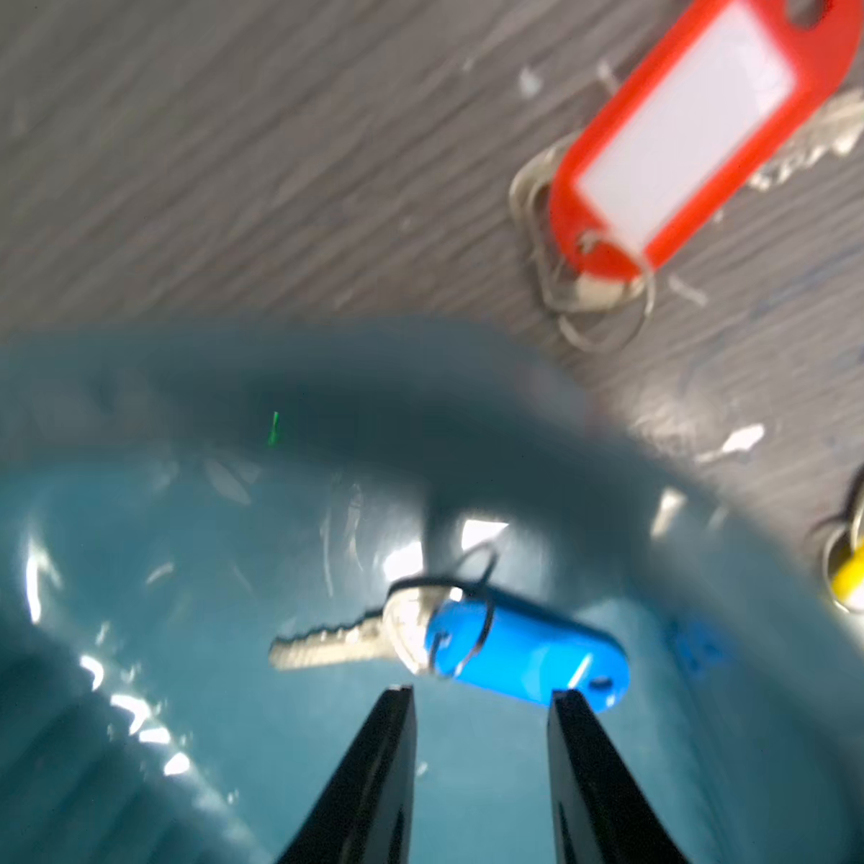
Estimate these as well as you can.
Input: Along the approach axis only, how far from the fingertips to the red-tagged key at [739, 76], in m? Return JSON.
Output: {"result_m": 0.017}
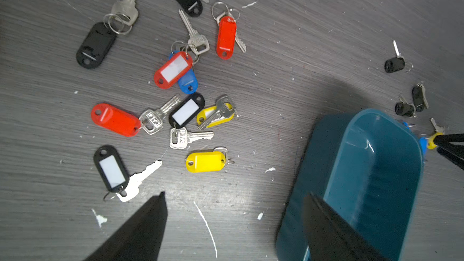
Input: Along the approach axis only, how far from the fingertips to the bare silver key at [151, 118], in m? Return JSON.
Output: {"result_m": 0.111}
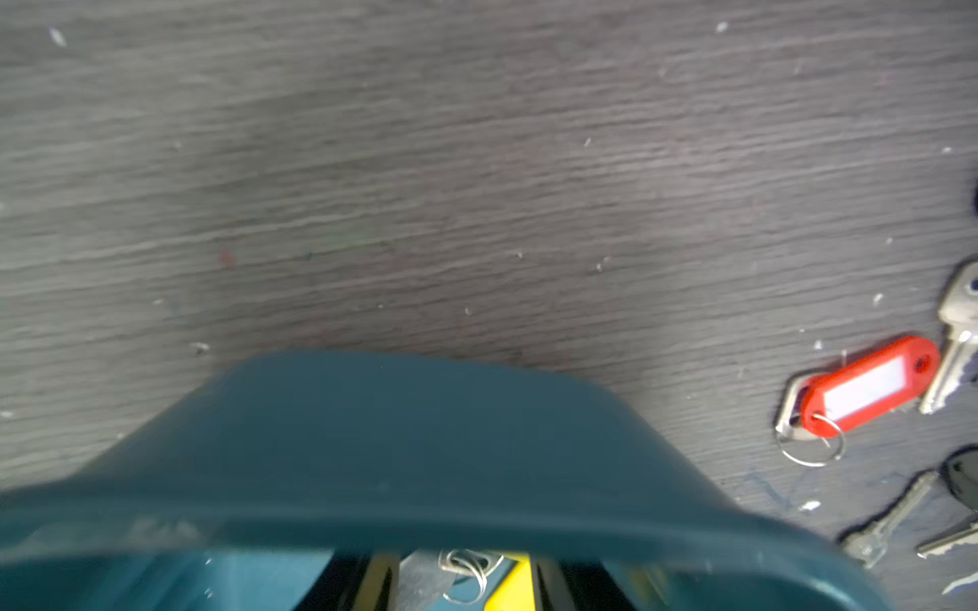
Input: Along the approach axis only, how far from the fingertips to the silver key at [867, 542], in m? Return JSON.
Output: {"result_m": 0.022}
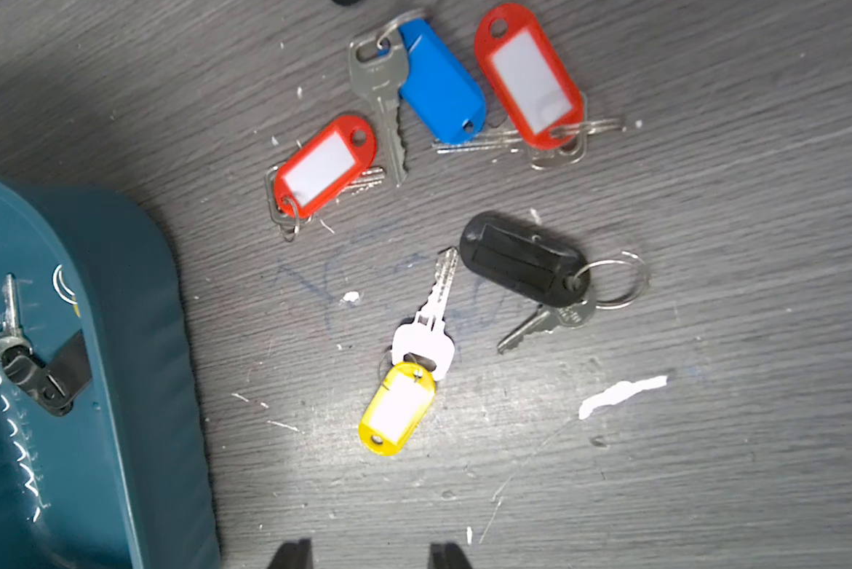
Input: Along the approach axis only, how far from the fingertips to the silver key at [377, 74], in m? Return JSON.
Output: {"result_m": 0.135}
